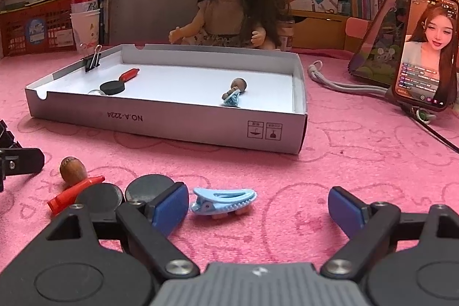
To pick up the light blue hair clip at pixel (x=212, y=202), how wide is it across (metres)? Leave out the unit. 0.015
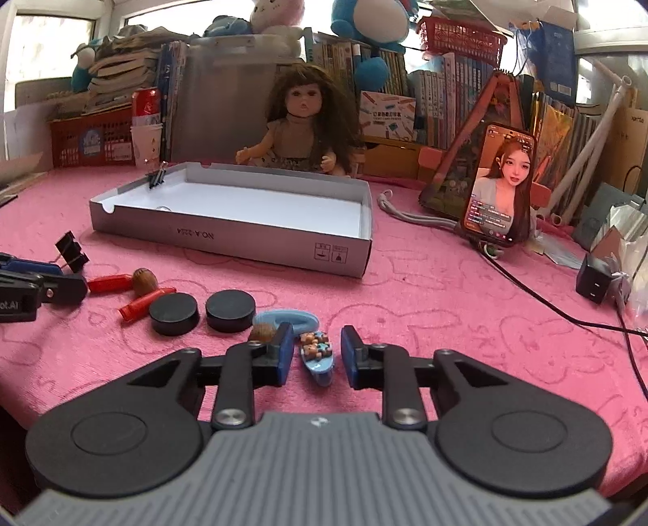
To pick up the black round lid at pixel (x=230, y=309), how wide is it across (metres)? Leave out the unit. 0.032
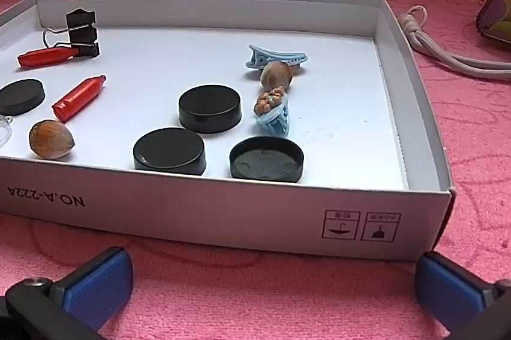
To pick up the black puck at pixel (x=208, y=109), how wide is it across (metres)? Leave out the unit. 0.033
